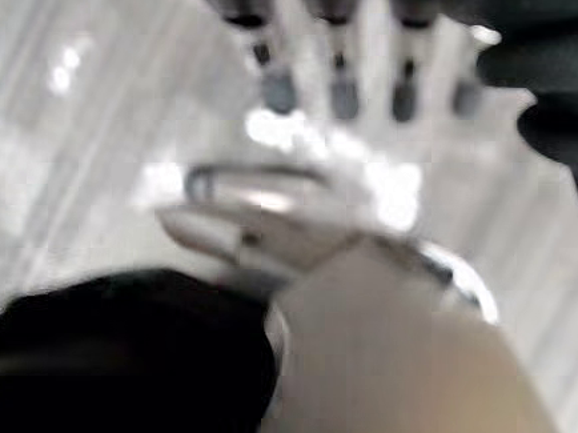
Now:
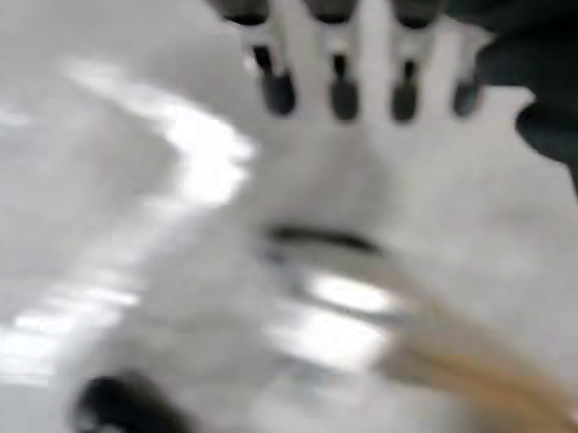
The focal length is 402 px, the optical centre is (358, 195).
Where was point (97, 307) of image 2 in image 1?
hidden
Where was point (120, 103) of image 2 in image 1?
[266, 154]
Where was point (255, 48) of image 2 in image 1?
on the gripper
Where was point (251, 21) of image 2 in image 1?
on the gripper
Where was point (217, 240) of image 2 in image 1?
hidden
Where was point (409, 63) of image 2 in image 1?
on the gripper
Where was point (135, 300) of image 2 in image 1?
hidden
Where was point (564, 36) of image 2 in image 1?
on the gripper
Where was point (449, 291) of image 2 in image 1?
out of view
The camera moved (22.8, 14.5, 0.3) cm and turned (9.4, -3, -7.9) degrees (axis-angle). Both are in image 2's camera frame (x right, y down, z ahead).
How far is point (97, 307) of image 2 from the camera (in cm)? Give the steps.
Same point in image 1: hidden, so can't triangulate
Depth by eye ≈ 52.9 cm
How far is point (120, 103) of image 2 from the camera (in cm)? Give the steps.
Same point in image 1: (266, 154)
Lens distortion: small
Without the rotation = (266, 154) rotated by (-9.4, 3, 7.9) degrees = (290, 209)
Parallax in x = 290 - 120 = 170 px
Pixels from centre = 290 - 358 = -68 px
Depth = (focal length · move right - pixels from centre · move ahead) / parallax = (402 · 22.8 - (-68) · 0.3) / 170 = (9165.6 - (-20.4)) / 170 = 9186 / 170 = 54.0 cm
